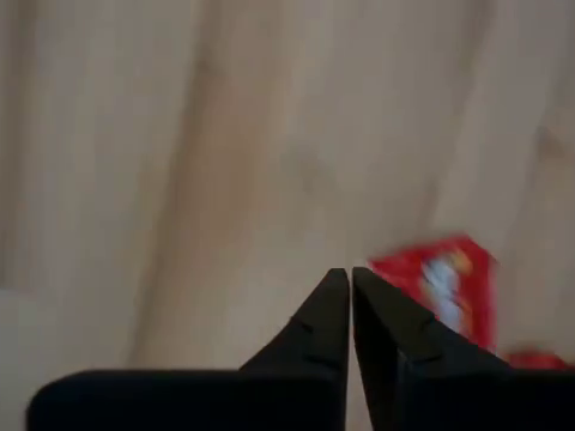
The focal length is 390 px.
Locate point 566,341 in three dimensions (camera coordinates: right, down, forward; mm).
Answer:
(165, 75, 218)

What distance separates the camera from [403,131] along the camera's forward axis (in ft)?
0.641

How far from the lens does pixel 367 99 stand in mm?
192

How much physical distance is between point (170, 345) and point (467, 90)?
20.1 cm

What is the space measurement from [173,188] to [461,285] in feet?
0.507

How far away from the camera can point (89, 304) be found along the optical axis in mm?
196

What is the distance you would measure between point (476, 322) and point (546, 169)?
0.092 meters

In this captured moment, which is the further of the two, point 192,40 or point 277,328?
point 277,328

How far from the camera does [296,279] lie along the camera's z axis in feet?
0.661

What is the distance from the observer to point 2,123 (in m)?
0.183

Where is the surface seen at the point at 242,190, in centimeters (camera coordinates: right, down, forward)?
(-2.2, -1.2, 19.4)

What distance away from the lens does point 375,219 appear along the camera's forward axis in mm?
200

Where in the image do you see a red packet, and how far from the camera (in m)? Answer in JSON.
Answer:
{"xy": [439, 281], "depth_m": 0.197}

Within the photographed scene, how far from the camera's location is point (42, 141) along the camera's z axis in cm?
18.5

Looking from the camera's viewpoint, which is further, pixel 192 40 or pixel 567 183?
pixel 567 183

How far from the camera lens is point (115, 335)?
0.652 ft

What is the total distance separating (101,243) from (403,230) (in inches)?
5.97
